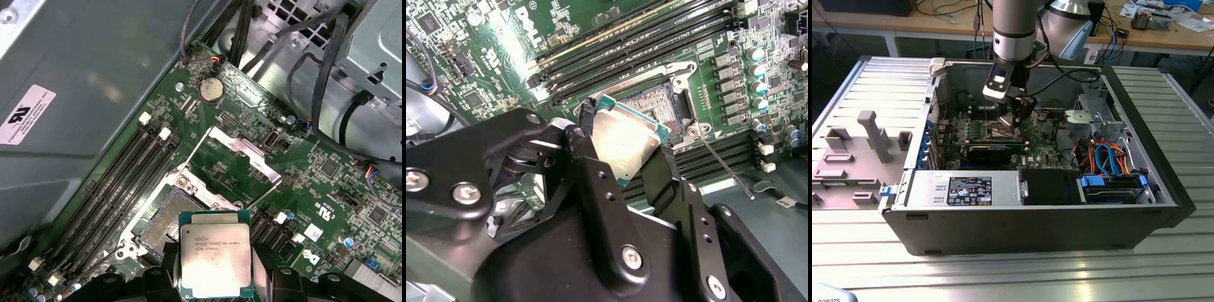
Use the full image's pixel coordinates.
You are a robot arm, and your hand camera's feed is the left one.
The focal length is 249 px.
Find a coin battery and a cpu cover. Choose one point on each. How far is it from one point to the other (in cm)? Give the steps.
Coin battery: pixel (211, 90), depth ≈ 21.1 cm
Cpu cover: pixel (243, 149), depth ≈ 21.4 cm
Offset in the image plane ≈ 5.7 cm
Depth offset = 21.4 - 21.1 = 0.3 cm
Total distance = √(offset in the image plane² + depth offset²) = √(5.7² + 0.3²) = 5.7 cm
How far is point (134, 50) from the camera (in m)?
0.151
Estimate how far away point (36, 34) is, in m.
0.084
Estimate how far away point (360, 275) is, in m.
0.204
